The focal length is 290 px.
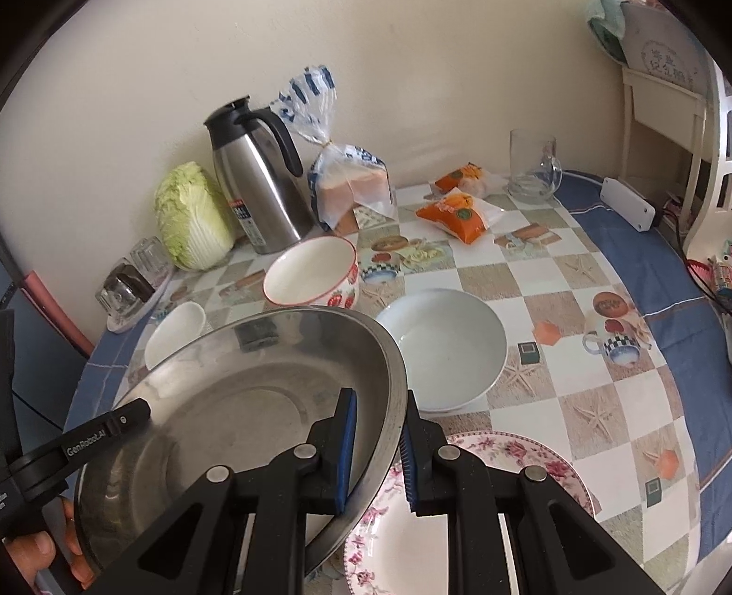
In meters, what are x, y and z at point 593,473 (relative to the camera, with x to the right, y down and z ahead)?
(0.184, 0.137, 0.141)

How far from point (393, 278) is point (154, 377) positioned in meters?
0.28

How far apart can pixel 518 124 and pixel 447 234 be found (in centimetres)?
30.7

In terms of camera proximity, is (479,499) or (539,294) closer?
(479,499)

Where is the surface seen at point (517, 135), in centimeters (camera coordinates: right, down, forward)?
(24.1, -27.0, 36.3)

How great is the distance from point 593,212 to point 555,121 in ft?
0.71

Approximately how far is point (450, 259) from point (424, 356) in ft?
0.53

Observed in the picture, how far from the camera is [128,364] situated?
1.286ft

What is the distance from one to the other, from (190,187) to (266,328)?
0.38 metres

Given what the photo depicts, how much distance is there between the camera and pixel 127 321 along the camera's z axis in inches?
19.18

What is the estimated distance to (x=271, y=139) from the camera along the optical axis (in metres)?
0.40

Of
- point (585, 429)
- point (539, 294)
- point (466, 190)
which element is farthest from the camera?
point (466, 190)

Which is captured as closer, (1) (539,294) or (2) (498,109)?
(1) (539,294)

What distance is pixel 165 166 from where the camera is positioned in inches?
19.12

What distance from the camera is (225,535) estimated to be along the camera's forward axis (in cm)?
4.5

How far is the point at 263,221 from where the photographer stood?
44.4cm

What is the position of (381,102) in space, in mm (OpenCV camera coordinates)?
(25, -351, 427)

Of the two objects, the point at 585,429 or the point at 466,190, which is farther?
the point at 466,190

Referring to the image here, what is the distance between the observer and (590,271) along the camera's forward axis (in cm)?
27.9

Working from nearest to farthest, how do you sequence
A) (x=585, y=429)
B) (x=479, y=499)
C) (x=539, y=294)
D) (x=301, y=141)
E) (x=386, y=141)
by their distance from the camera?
(x=479, y=499)
(x=585, y=429)
(x=539, y=294)
(x=301, y=141)
(x=386, y=141)

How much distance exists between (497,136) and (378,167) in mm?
268

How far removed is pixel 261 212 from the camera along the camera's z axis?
434mm

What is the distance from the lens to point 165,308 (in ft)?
1.56
